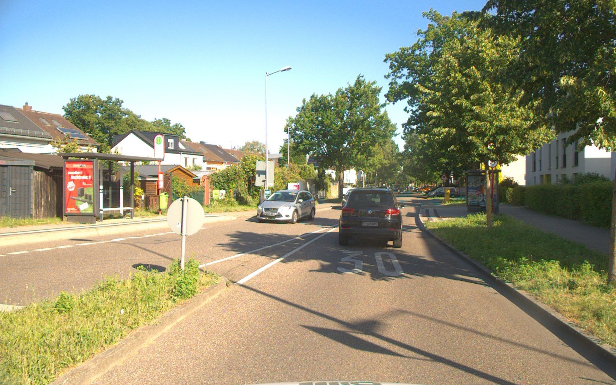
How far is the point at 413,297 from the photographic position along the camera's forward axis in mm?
7630

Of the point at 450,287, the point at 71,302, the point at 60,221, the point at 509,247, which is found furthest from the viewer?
the point at 60,221

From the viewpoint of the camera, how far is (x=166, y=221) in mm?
19534

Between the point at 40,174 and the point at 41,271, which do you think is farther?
the point at 40,174

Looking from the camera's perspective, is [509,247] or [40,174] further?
[40,174]

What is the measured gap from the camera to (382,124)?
57228mm

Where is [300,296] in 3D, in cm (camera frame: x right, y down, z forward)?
(-19, 147, 745)

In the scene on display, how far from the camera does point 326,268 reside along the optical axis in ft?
33.1

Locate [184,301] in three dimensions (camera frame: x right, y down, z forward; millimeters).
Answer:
(-1558, 1299, 6289)

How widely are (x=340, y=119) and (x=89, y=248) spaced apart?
4668 cm

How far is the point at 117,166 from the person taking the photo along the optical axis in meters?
23.9

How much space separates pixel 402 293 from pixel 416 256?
487cm

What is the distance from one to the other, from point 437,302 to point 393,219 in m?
6.75

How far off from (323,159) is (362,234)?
4566 centimetres

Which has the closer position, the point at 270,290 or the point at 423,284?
the point at 270,290

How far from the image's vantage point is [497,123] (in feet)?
52.5

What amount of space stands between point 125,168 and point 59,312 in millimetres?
19354

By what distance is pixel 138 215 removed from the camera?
22698 millimetres

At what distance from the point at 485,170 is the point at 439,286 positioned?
793 inches

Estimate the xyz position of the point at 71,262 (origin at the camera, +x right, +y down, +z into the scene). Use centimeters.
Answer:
(-470, 136, 1009)

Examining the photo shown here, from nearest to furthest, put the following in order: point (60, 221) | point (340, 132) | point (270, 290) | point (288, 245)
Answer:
1. point (270, 290)
2. point (288, 245)
3. point (60, 221)
4. point (340, 132)

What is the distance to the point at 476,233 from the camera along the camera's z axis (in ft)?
50.7

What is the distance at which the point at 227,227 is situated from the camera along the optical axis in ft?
65.3
